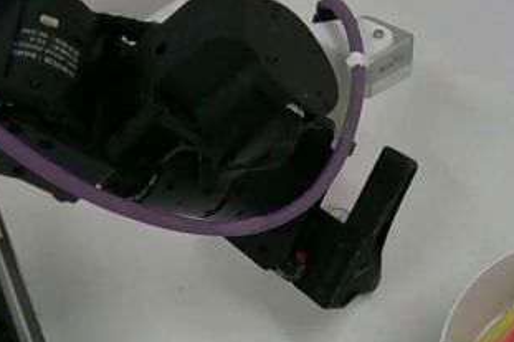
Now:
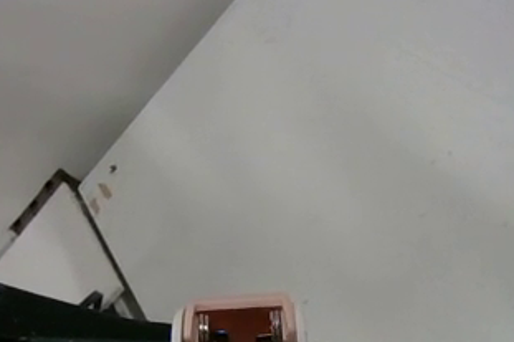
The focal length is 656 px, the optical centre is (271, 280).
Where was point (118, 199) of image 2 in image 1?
hidden
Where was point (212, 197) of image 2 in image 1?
hidden
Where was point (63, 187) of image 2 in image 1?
out of view
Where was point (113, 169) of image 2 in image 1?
hidden
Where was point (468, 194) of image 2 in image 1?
hidden
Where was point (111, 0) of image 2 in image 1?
out of view
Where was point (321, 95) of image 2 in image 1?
hidden
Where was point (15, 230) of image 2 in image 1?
out of view
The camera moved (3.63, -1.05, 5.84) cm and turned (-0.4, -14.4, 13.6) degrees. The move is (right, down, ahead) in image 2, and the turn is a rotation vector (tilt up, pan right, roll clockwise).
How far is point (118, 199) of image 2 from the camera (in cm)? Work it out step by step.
Match in image 1: hidden, so can't triangulate
Depth ≈ 63.5 cm
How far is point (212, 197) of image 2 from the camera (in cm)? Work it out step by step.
Match in image 1: hidden, so can't triangulate
Depth ≈ 55.4 cm
